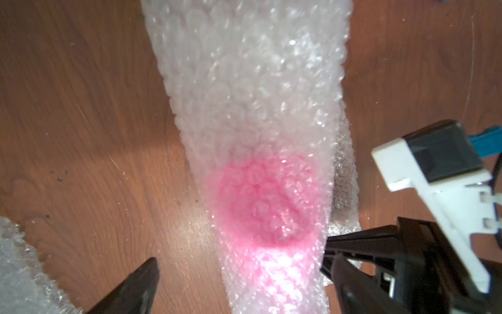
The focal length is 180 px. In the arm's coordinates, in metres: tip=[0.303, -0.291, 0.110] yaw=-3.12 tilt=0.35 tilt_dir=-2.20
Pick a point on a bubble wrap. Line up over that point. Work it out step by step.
Bubble wrap: at (46, 299)
Spot straight below the gripper: (228, 194)
Error right in the image ≈ -0.177 m
Error up in the image ≈ -0.083 m
Image right, in the arm's axes = (cos(yaw), sin(yaw)) = (cos(-3.12), sin(-3.12)) = (-1.000, -0.022)
Image up, in the arm's axes = (-sin(yaw), cos(yaw)) = (0.022, -1.000)
Move = error right × image right + error up × image up = -0.177 × (-1.000, -0.022) + (-0.083) × (0.022, -1.000) = (0.175, 0.087) m
Target = tip + move = (0.303, -0.291) + (0.175, 0.087) = (0.478, -0.204) m
Distance to move = √(0.175² + 0.087²) = 0.195 m
Lined up before the move (within 0.02 m)? 0.195 ≥ 0.02, so no
